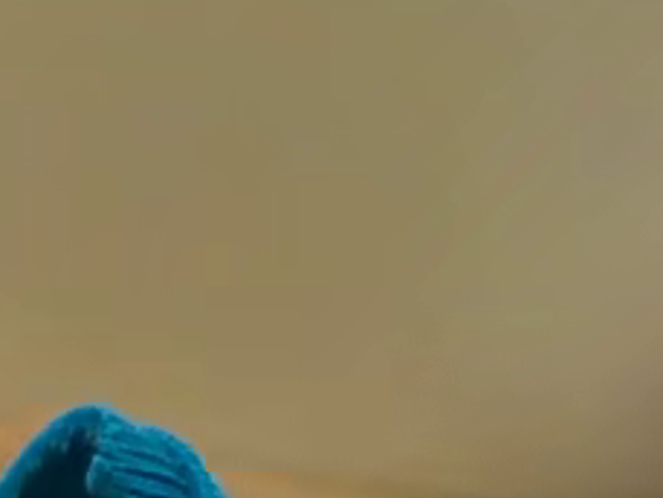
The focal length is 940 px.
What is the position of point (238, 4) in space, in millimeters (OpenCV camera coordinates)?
(-54, -139, 535)

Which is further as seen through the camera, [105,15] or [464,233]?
[464,233]

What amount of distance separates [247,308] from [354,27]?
0.218 m

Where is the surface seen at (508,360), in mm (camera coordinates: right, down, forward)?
(139, 90, 783)

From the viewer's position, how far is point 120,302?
0.639 m

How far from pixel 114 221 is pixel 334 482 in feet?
1.116

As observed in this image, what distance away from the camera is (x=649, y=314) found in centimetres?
79.3

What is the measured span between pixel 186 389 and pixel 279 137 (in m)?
0.221

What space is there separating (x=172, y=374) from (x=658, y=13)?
0.409 metres

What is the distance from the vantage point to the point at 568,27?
605mm

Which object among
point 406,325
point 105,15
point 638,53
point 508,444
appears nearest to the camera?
point 105,15

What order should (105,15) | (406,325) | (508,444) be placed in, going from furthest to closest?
(508,444) → (406,325) → (105,15)

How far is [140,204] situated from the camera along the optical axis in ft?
1.957

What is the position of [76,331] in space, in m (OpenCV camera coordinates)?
(-0.180, 0.058, 0.644)

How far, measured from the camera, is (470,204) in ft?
2.202

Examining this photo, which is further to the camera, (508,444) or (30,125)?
(508,444)

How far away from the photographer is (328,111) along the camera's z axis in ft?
1.951

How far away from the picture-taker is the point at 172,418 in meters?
0.720

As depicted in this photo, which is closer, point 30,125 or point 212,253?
point 30,125

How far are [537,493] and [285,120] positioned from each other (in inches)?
19.48

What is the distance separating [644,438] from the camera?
896 mm

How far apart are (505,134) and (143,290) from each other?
0.867 feet

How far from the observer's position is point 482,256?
70.5 centimetres
